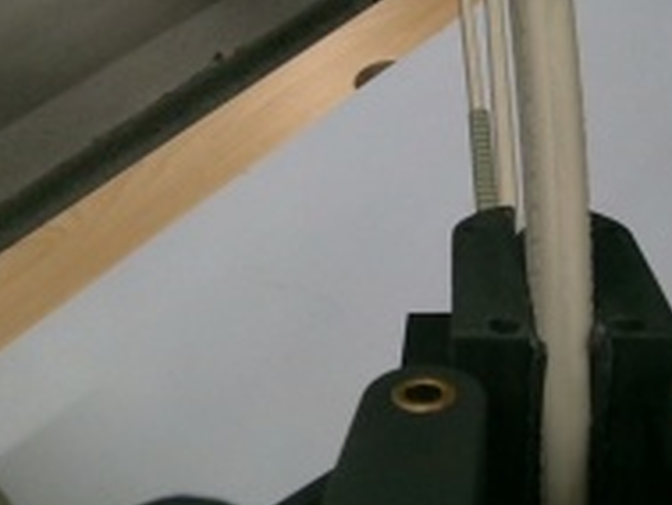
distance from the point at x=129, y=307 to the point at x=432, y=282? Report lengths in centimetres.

17.8 centimetres

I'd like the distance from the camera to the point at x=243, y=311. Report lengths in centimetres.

Maybe 45.8 centimetres.

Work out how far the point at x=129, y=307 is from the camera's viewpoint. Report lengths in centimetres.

47.5 centimetres from the camera.

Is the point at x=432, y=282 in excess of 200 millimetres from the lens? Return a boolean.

true

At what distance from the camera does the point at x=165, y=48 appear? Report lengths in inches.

The point at x=165, y=48 sits about 67.6 inches away.

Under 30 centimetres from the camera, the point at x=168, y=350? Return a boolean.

false

